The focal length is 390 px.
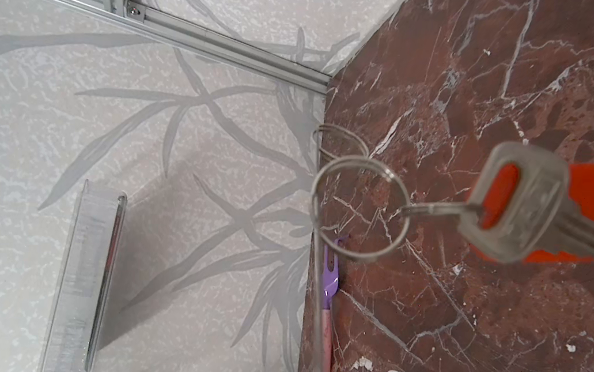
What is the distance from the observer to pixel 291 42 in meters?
0.767

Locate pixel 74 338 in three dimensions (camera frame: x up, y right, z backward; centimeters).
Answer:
(-22.6, -34.9, -59.5)

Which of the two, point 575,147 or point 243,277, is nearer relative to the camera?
point 575,147

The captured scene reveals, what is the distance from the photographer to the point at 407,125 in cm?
50.9

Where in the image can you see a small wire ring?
(360, 213)

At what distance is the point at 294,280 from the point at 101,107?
0.445 metres

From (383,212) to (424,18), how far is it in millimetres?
234

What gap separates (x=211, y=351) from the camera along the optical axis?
67.8 cm

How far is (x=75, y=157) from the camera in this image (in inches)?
26.44

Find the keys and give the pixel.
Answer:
(518, 207)

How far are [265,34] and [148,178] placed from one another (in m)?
0.321

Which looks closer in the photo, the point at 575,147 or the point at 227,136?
the point at 575,147

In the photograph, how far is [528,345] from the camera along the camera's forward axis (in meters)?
0.280

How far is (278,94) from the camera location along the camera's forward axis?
82.9cm

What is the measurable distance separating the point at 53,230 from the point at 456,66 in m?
0.626

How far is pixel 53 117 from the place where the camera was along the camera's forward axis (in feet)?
2.209

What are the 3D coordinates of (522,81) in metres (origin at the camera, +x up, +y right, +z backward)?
(0.082, 0.197, -0.352)

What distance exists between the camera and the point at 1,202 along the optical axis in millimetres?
620

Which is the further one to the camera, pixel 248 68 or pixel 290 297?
pixel 248 68
